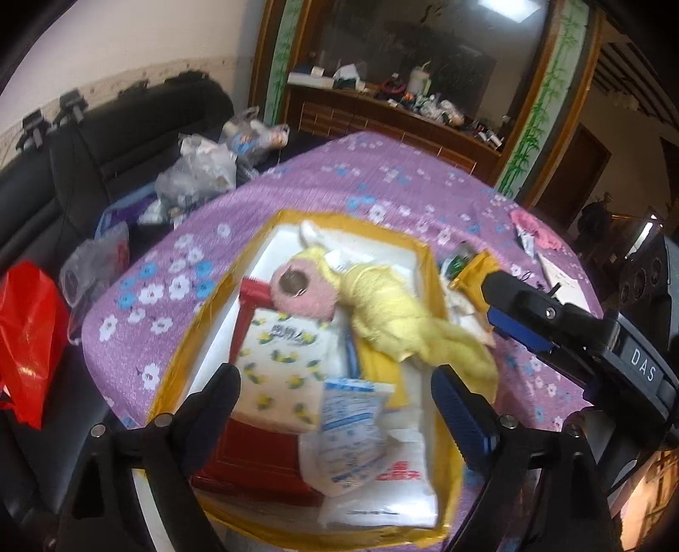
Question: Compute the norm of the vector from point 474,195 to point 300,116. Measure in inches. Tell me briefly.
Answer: The actual distance between point 474,195 and point 300,116 is close to 45.0 in.

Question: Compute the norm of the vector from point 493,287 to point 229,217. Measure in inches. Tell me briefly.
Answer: The actual distance between point 493,287 and point 229,217 is close to 11.9 in.

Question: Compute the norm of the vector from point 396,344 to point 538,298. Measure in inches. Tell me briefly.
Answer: The actual distance between point 396,344 and point 538,298 is close to 4.1 in.

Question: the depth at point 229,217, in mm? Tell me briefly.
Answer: The distance from the camera to point 229,217 is 304 mm.

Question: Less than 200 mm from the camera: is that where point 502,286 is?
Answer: yes

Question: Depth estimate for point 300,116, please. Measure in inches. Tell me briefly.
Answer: From where the picture was taken, point 300,116 is about 48.8 in away.

